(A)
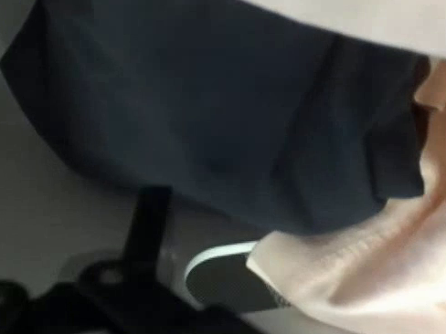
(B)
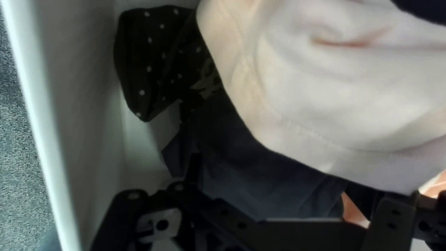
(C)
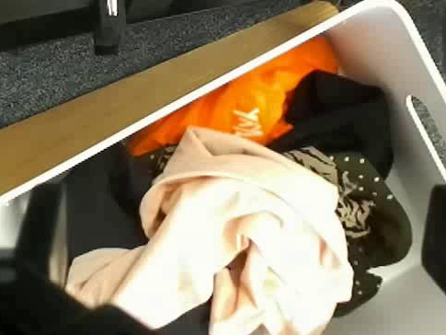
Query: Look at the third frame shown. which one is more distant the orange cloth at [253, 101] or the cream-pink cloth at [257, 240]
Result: The orange cloth
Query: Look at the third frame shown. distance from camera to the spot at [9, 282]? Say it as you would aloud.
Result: Eleven centimetres
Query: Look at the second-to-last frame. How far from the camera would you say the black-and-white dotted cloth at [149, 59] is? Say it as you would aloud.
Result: Nineteen centimetres
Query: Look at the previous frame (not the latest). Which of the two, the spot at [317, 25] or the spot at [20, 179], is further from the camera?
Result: The spot at [20, 179]
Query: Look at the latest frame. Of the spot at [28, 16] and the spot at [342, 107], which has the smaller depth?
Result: The spot at [28, 16]
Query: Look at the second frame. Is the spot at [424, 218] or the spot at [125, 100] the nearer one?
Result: The spot at [424, 218]
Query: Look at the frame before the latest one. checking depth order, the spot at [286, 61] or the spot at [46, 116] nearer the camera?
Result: The spot at [46, 116]
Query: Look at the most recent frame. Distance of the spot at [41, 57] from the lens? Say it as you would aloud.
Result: One hundred twenty-six centimetres
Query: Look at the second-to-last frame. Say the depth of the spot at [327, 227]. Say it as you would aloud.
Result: Nine centimetres
